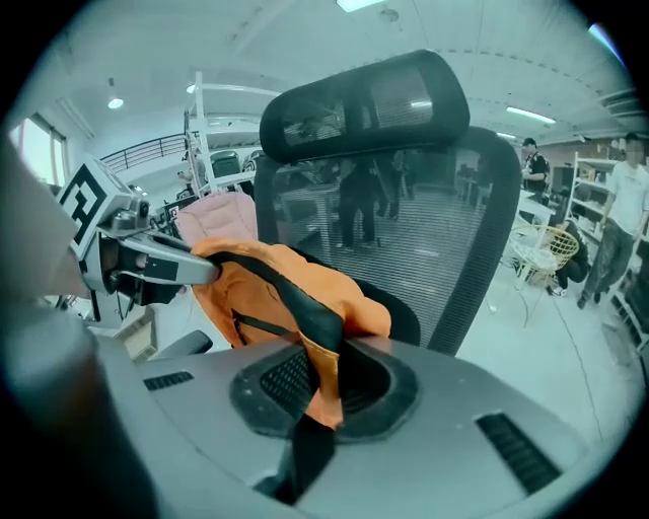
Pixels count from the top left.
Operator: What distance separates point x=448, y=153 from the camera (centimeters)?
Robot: 16.8 centimeters
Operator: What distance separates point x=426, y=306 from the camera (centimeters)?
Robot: 24.2 centimeters
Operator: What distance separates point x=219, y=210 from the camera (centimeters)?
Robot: 104.5 centimeters
